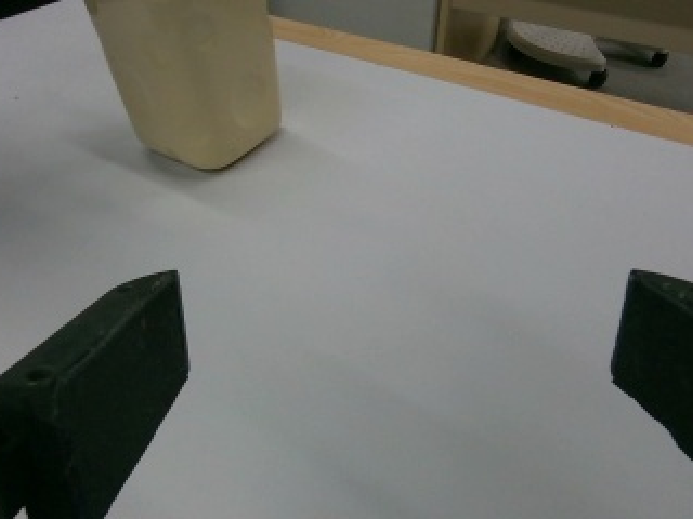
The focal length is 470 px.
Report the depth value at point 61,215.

Somewhere near 28.2 cm.

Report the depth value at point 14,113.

Somewhere near 37.2 cm.

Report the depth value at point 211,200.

Somewhere near 29.0 cm.

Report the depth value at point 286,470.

Somewhere near 17.5 cm.

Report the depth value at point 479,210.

Somewhere near 27.8 cm.

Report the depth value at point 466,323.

Somewhere near 22.1 cm.

